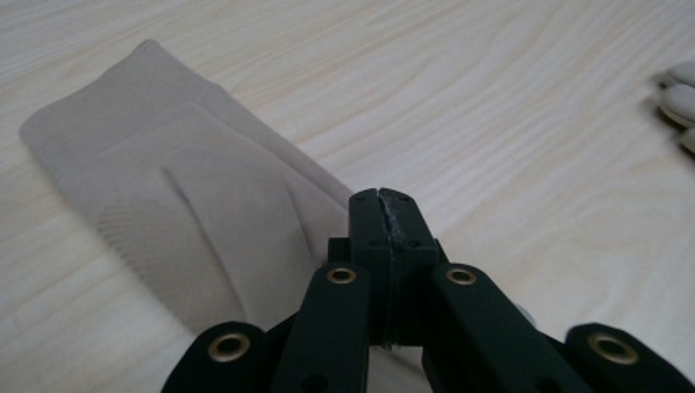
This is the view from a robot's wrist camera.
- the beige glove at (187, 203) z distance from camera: 6 in
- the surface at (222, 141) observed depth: 7 in
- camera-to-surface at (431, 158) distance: 7 in
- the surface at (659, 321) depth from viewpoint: 5 in
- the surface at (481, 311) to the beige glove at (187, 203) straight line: 5 in
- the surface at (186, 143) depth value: 7 in
